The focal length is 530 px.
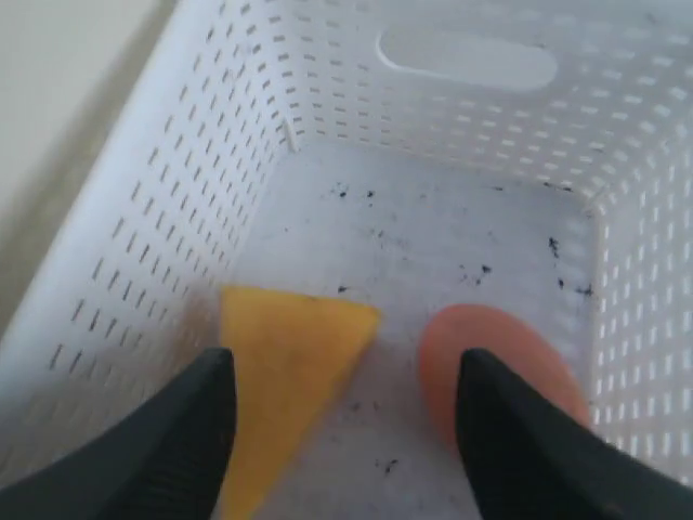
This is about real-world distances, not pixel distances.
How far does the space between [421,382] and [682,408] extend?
0.243 feet

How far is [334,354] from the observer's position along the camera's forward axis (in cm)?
16.3

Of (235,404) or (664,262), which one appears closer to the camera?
(235,404)

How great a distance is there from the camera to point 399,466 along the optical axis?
0.548ft

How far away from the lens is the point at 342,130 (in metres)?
0.209

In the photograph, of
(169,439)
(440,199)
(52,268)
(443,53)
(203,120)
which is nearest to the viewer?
(169,439)

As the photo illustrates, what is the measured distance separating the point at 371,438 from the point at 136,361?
0.076m

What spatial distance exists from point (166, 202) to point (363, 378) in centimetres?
8.6

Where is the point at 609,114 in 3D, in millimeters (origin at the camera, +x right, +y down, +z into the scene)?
(81, -38, 165)

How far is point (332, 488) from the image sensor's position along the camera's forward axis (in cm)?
16.5

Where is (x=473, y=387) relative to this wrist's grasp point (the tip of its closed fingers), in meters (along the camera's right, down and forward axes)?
(0.024, -0.004, -0.013)

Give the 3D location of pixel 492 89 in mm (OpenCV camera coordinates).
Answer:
(47, -47, 170)

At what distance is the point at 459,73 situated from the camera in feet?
0.574

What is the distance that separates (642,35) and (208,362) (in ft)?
0.441

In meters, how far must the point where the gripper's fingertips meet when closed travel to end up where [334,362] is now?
0.042

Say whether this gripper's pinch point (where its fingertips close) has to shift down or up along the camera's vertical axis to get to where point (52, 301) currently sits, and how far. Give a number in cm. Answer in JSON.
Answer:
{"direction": "up", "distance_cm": 2.1}

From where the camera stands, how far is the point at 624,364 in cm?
15.9

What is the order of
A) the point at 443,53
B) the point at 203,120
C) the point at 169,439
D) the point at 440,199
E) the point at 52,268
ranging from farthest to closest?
the point at 440,199 > the point at 443,53 > the point at 203,120 > the point at 52,268 > the point at 169,439

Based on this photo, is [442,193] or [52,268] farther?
[442,193]

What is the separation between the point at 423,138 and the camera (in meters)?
0.200

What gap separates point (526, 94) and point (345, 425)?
0.119m

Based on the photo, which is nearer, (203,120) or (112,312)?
(112,312)

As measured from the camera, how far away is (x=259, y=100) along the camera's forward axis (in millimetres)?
183

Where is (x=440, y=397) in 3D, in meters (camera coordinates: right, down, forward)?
(0.031, 0.051, 0.172)

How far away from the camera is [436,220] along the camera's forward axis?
20.0 centimetres

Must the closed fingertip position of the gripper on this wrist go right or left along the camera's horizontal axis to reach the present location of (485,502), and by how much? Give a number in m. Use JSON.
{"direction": "right", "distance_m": 0.025}
